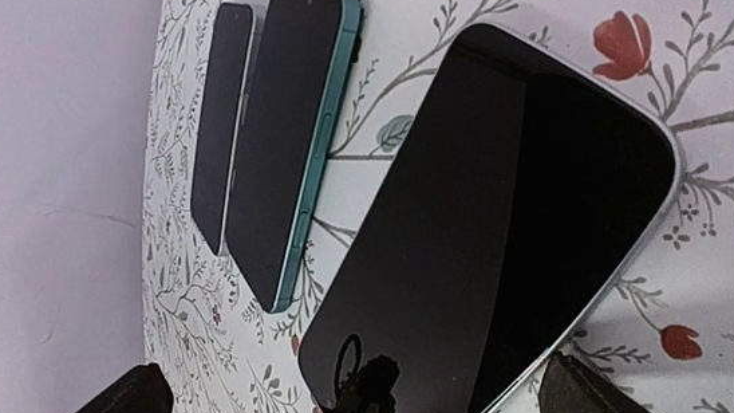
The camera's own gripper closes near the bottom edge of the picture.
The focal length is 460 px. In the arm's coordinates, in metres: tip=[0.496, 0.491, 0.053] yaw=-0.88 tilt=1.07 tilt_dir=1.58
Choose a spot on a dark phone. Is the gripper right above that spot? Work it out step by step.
Dark phone: at (217, 129)
Spot straight below the gripper: (454, 363)
Offset right in the picture ~ -0.169 m
Offset up in the picture ~ 0.095 m
Picture right, in the arm's axes = (cos(yaw), sin(yaw)) = (cos(-0.88), sin(-0.88)) = (0.637, -0.771)
Picture up, in the arm's axes = (-sin(yaw), cos(yaw)) = (0.771, 0.637)
Move = offset right * picture right + offset up * picture up = -0.169 * (0.637, -0.771) + 0.095 * (0.771, 0.637) = (-0.034, 0.191) m
Target = tip + move = (0.496, 0.491) + (-0.034, 0.191) = (0.462, 0.682) m
Distance to move = sqrt((-0.034)**2 + 0.191**2) = 0.194 m
Lined up (within 0.02 m)? 0.194 >= 0.02, so no
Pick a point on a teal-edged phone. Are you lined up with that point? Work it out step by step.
Teal-edged phone: at (292, 149)
Spot straight below the gripper: (454, 363)
Offset right in the picture ~ -0.078 m
Offset up in the picture ~ 0.070 m
Picture right, in the arm's axes = (cos(yaw), sin(yaw)) = (cos(-0.88), sin(-0.88)) = (0.637, -0.771)
Picture up, in the arm's axes = (-sin(yaw), cos(yaw)) = (0.771, 0.637)
Move = offset right * picture right + offset up * picture up = -0.078 * (0.637, -0.771) + 0.070 * (0.771, 0.637) = (0.004, 0.105) m
Target = tip + move = (0.496, 0.491) + (0.004, 0.105) = (0.500, 0.596) m
Distance to move = sqrt(0.004**2 + 0.105**2) = 0.105 m
Lined up (within 0.02 m)? 0.105 >= 0.02, so no
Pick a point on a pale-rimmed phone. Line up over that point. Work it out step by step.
Pale-rimmed phone: at (494, 256)
Spot straight below the gripper: (454, 363)
Offset right in the picture ~ 0.014 m
Offset up in the picture ~ 0.030 m
Picture right, in the arm's axes = (cos(yaw), sin(yaw)) = (cos(-0.88), sin(-0.88)) = (0.637, -0.771)
Picture up, in the arm's axes = (-sin(yaw), cos(yaw)) = (0.771, 0.637)
Move = offset right * picture right + offset up * picture up = 0.014 * (0.637, -0.771) + 0.030 * (0.771, 0.637) = (0.032, 0.008) m
Target = tip + move = (0.496, 0.491) + (0.032, 0.008) = (0.528, 0.499) m
Distance to move = sqrt(0.032**2 + 0.008**2) = 0.033 m
Lined up before the move (within 0.02 m)? 0.033 >= 0.02, so no
